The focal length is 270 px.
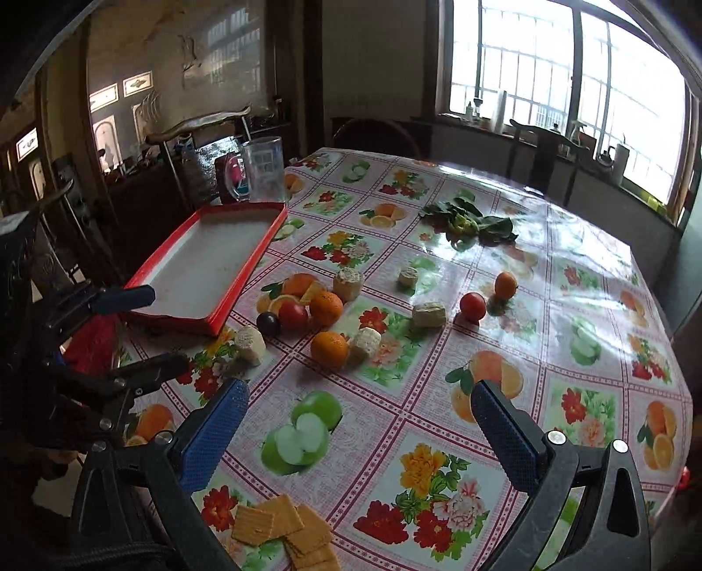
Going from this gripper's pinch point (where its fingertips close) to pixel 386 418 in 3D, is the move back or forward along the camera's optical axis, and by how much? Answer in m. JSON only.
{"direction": "forward", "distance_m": 0.088}

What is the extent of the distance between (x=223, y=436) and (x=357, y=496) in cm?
13.8

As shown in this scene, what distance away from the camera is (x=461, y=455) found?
190 mm

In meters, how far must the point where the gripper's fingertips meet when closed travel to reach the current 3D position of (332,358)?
0.117

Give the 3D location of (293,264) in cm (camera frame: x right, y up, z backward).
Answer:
(-9.2, 5.5, -37.7)

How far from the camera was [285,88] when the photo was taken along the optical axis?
1.307 m

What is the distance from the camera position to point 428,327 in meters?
0.292

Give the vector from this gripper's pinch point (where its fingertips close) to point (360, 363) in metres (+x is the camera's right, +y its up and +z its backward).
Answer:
(0.001, -0.023, -0.131)

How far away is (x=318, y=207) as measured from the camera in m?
0.511

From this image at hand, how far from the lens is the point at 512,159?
1.142m

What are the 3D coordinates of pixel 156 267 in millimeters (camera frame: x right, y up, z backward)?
(-346, 61, -368)

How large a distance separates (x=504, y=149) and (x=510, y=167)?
0.137 meters

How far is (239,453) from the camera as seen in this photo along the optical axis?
0.615ft

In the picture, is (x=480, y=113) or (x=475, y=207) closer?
(x=475, y=207)

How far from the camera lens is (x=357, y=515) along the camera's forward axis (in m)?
0.157

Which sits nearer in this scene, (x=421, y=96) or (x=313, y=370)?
(x=313, y=370)

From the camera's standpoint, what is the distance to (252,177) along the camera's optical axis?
453mm

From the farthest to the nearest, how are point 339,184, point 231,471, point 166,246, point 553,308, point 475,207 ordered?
point 339,184
point 475,207
point 166,246
point 553,308
point 231,471

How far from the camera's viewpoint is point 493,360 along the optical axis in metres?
0.257

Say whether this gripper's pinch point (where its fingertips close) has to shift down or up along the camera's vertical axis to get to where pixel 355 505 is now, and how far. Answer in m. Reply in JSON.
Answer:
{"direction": "down", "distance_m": 0.117}

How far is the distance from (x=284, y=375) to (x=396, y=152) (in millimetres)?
1783

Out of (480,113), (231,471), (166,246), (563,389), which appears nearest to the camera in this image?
(231,471)

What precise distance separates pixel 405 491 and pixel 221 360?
0.716 feet

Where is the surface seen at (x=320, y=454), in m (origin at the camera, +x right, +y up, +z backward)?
(-0.031, -0.123, -0.193)

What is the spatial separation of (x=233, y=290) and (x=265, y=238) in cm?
11.3

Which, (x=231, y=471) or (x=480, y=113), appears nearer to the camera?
(x=231, y=471)

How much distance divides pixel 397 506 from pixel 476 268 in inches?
12.87
